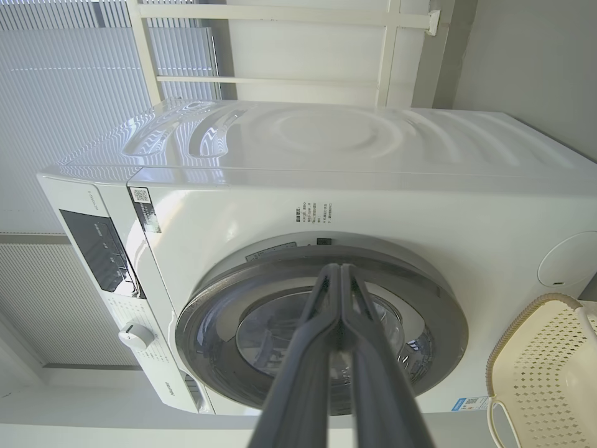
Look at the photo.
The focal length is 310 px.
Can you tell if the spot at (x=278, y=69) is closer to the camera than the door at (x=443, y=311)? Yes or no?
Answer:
no
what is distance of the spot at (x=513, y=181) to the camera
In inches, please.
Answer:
Its depth is about 14.0 inches.
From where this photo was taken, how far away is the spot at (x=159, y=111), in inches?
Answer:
The camera is 23.4 inches from the spot at (x=159, y=111).
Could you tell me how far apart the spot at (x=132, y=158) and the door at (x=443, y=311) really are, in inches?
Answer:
Around 18.1 inches.
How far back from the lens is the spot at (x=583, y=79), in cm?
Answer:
The depth is 42.7 centimeters.
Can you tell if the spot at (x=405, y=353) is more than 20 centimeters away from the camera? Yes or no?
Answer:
yes
